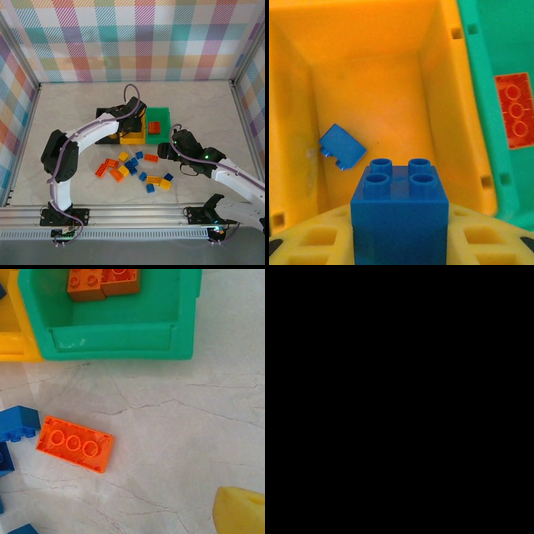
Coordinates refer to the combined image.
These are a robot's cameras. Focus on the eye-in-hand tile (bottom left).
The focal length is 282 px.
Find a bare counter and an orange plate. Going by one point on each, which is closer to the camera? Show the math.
Bare counter: at (228, 416), depth ≈ 21.3 cm
Orange plate: at (74, 444), depth ≈ 24.0 cm
Depths: 21.3 < 24.0
Answer: bare counter
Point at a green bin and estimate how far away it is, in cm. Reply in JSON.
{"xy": [113, 342], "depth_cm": 21.2}
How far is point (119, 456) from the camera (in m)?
0.23
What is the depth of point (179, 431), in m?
0.22
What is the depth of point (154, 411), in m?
0.23
